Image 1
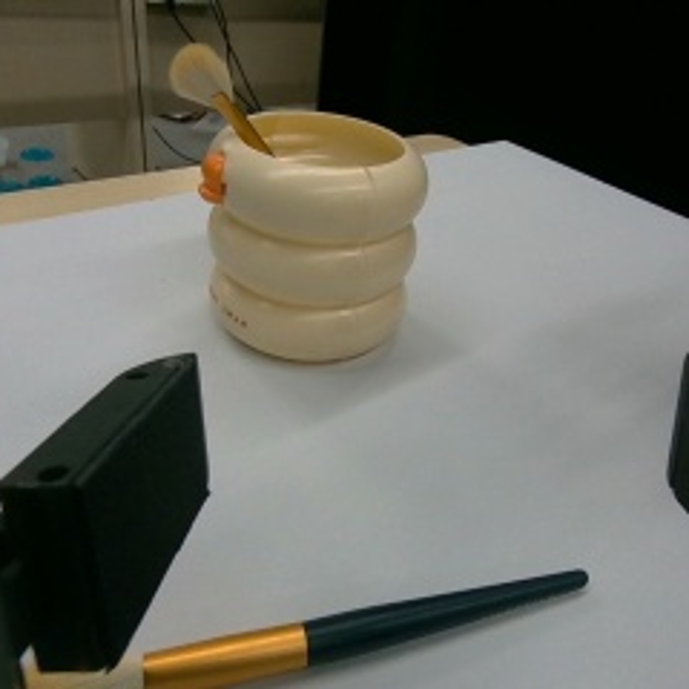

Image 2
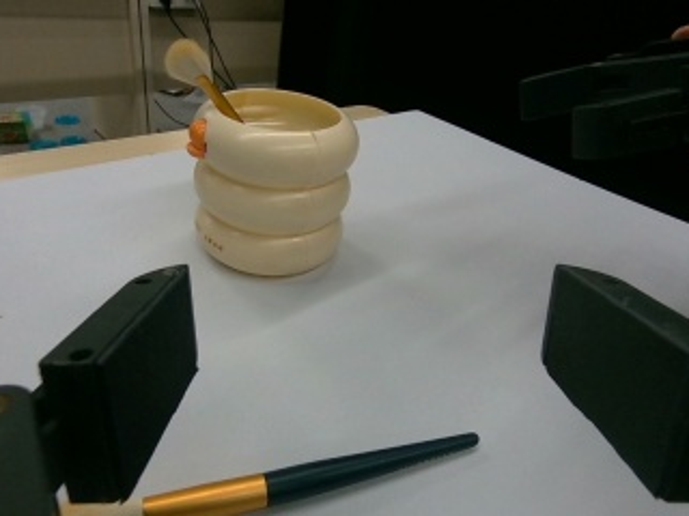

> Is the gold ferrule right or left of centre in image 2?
left
